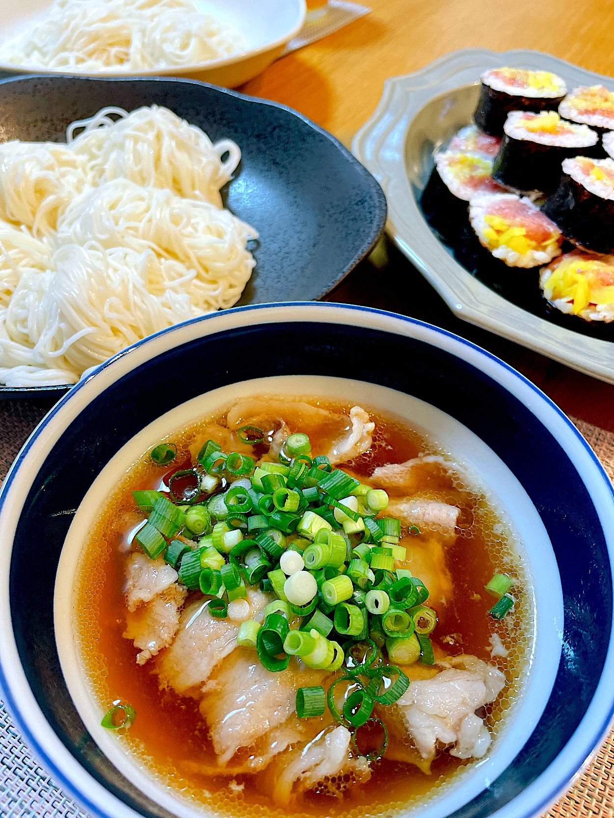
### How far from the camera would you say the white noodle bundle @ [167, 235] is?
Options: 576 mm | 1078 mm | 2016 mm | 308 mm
308 mm

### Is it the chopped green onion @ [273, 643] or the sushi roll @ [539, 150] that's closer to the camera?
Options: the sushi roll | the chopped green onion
the chopped green onion

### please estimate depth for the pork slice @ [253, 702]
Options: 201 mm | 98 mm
201 mm

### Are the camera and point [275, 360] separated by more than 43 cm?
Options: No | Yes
No

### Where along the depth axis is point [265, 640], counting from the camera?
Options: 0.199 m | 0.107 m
0.199 m

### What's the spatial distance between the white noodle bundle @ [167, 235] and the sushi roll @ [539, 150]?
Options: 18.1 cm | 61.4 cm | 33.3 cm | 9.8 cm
18.1 cm

